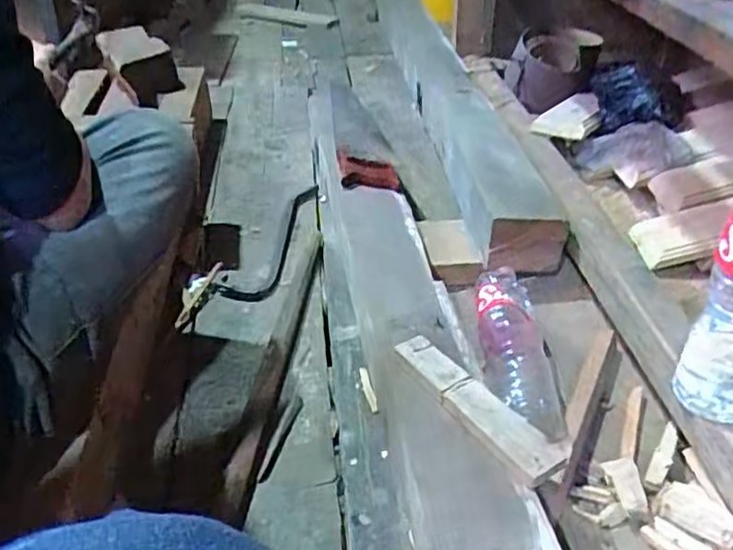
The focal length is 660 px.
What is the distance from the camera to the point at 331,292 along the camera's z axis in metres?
1.028

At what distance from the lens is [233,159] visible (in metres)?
1.394

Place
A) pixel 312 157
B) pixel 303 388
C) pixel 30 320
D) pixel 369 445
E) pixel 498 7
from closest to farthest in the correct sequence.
1. pixel 30 320
2. pixel 369 445
3. pixel 303 388
4. pixel 312 157
5. pixel 498 7

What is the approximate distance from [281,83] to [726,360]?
1330 millimetres

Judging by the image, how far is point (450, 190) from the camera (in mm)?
1176

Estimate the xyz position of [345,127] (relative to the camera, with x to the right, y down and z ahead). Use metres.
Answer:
(-0.041, -0.288, 1.296)

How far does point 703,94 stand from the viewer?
1380 mm

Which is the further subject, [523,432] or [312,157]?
[312,157]

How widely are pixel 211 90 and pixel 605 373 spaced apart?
1.213m

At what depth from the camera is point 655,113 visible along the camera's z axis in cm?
119.4

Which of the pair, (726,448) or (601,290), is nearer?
(726,448)

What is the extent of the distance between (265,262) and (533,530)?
0.626 m

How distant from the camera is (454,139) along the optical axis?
122.3 cm

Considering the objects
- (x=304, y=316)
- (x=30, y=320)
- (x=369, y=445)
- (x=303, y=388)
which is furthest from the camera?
(x=304, y=316)

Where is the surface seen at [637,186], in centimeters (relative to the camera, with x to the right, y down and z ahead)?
(48.3, -15.7, 118.2)

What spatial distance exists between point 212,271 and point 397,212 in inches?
11.72

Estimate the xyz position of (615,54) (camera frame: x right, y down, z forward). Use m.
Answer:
(0.502, -0.444, 1.339)

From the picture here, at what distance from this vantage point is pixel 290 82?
1768 millimetres

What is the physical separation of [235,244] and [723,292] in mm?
766

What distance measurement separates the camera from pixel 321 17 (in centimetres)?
199.3

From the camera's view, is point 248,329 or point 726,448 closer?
point 726,448

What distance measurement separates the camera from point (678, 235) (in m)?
1.062

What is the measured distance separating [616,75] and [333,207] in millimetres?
633
